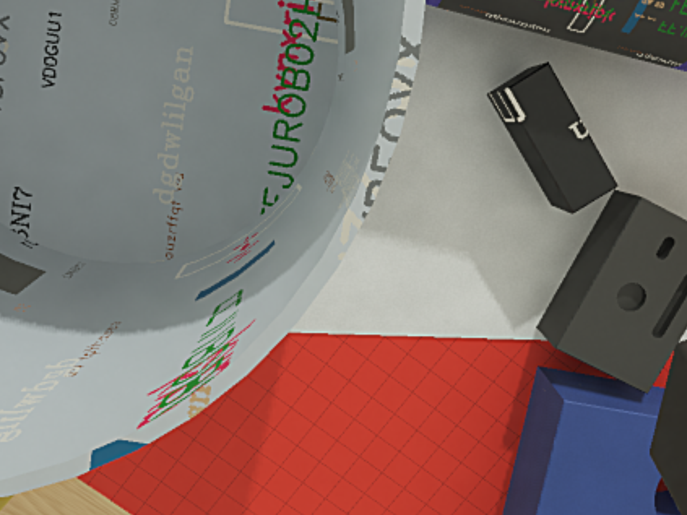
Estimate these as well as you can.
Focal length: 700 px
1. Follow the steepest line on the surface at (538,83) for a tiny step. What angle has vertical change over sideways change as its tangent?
1°
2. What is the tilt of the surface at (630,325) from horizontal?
0°
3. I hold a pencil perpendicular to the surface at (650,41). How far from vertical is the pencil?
62°
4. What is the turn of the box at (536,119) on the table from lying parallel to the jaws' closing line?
56°
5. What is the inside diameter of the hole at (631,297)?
0.5 in
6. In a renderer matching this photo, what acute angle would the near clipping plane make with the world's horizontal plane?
11°
